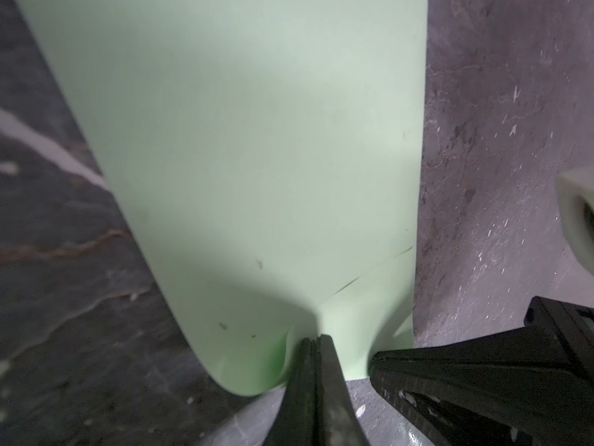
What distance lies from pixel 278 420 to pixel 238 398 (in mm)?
25

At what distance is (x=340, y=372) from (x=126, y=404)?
0.057 meters

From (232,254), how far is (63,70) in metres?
0.047

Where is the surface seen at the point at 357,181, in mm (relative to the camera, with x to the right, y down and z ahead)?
(22, -14, 88)

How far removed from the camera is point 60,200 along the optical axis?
0.159 ft

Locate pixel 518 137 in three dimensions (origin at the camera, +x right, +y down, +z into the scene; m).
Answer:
(0.164, -0.059, 0.169)

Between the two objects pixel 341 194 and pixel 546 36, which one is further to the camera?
pixel 546 36

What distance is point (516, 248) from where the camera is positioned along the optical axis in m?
0.246

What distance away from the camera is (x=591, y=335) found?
0.322ft

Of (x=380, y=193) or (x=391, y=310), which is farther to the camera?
(x=391, y=310)

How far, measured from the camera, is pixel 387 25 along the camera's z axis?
0.076 meters

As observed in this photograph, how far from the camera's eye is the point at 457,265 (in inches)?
6.48

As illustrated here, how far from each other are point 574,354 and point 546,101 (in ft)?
0.639

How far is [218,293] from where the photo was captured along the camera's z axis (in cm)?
7.1

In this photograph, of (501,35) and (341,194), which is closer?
(341,194)

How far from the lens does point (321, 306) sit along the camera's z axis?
95 mm

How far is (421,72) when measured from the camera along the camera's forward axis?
91mm

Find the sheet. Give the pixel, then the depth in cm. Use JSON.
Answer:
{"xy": [268, 154], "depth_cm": 6.8}
